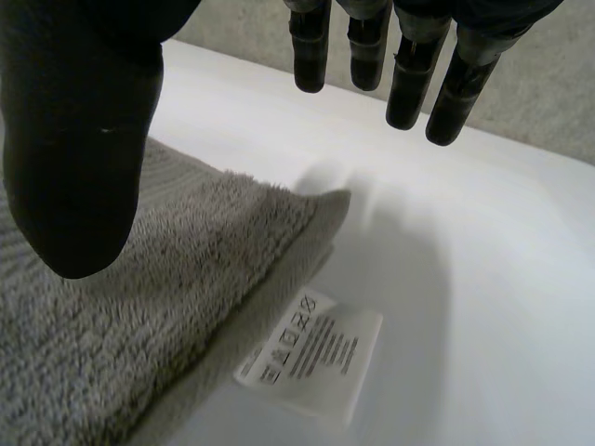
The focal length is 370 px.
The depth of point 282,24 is 21in.
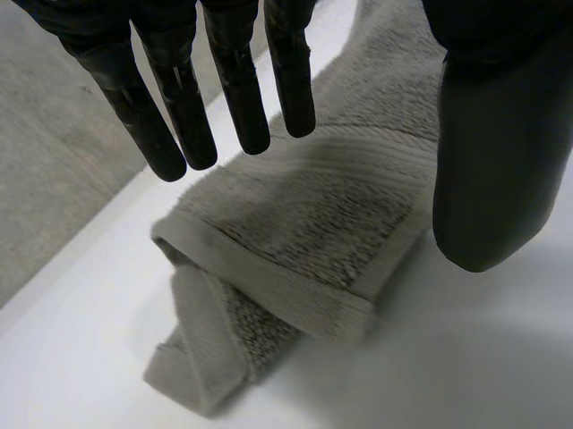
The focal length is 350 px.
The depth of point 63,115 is 22in.
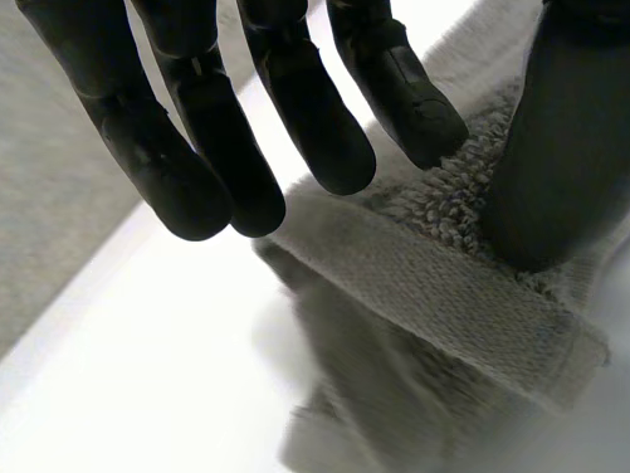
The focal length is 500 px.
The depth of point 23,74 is 21in.
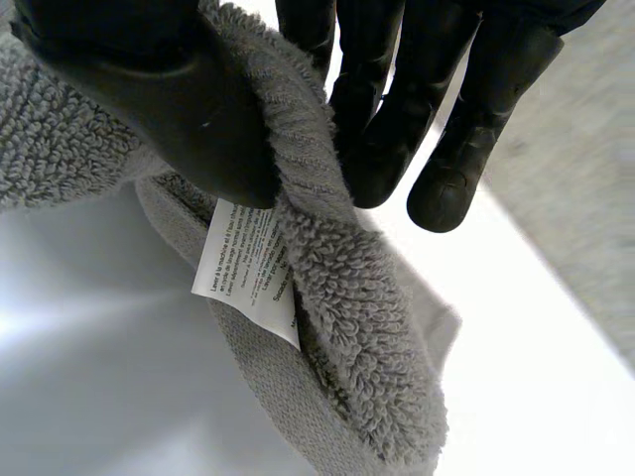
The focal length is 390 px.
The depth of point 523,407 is 16in.
